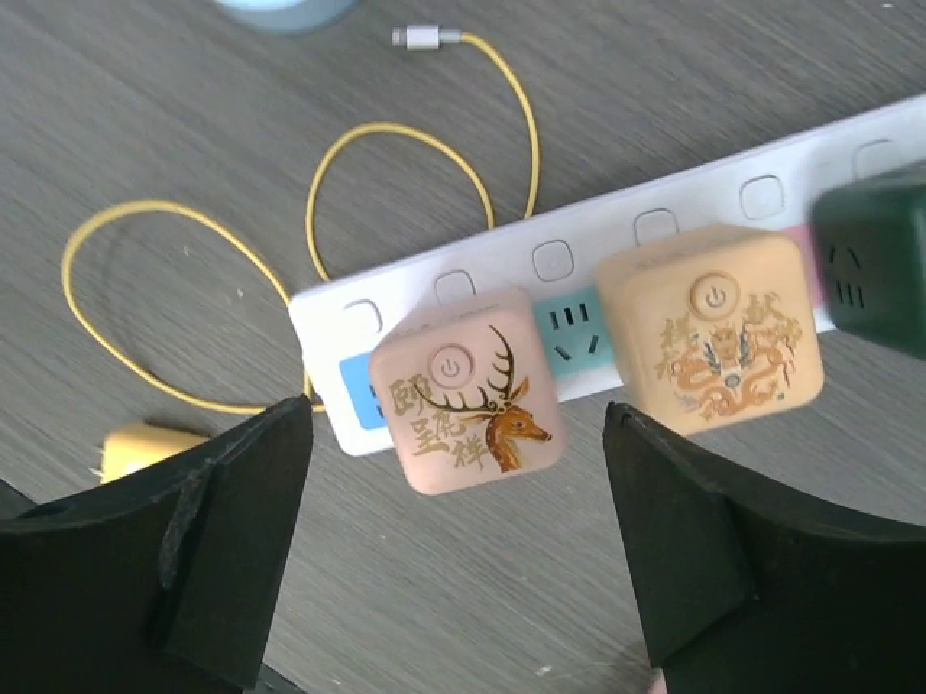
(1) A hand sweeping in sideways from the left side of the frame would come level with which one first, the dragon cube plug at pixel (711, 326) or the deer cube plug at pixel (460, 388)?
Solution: the deer cube plug
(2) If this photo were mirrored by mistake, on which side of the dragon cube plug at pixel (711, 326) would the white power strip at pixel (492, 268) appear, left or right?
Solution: right
